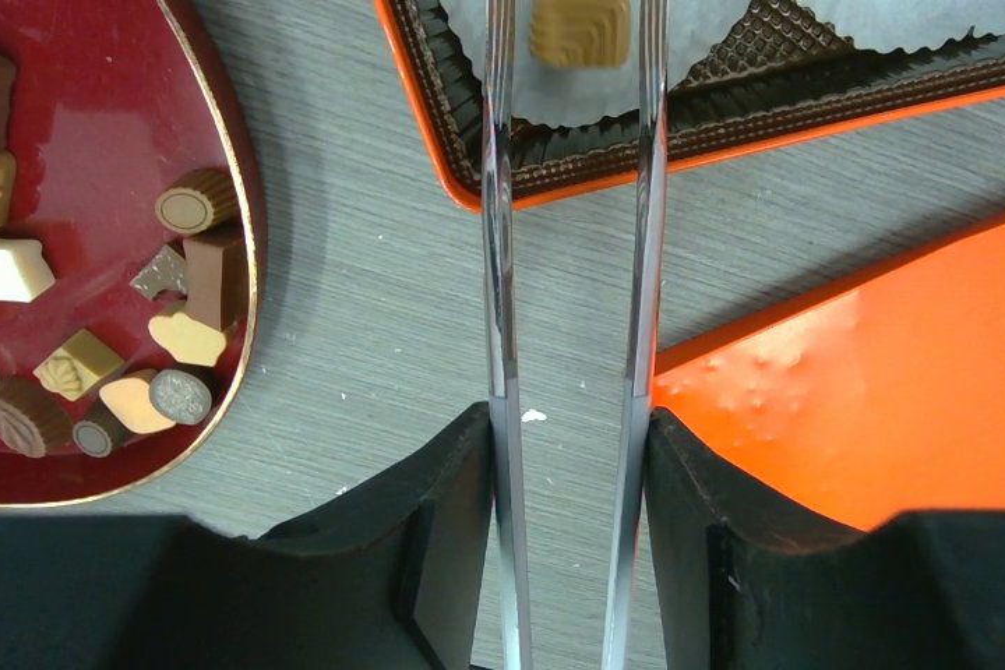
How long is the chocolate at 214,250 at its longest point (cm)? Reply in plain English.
The longest measurement of the chocolate at 214,250 is around 3.6 cm.
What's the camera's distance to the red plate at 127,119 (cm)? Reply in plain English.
The estimated depth of the red plate at 127,119 from the camera is 20.3 cm.
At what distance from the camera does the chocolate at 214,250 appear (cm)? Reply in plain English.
The picture puts the chocolate at 214,250 at a depth of 20.4 cm.
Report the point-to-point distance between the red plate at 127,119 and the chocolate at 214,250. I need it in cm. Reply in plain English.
The actual distance between the red plate at 127,119 and the chocolate at 214,250 is close to 5.4 cm.
